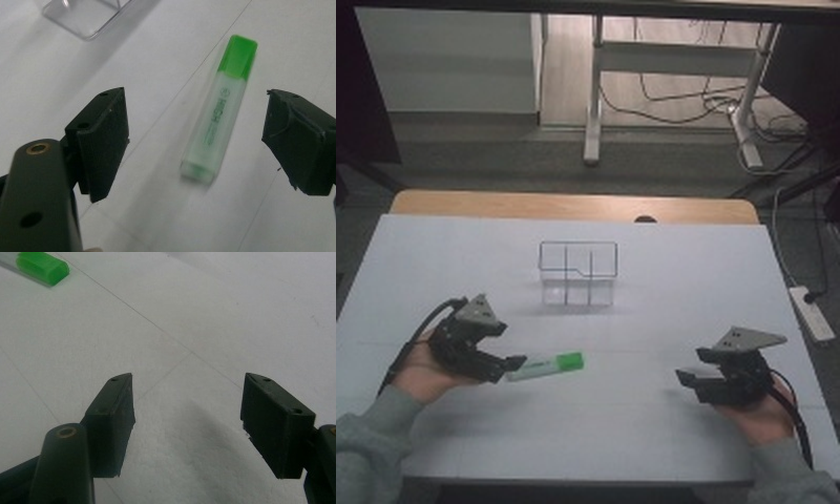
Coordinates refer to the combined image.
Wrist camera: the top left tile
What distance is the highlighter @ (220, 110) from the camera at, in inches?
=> 6.3in.
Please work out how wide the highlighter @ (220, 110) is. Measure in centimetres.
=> 2.6cm.
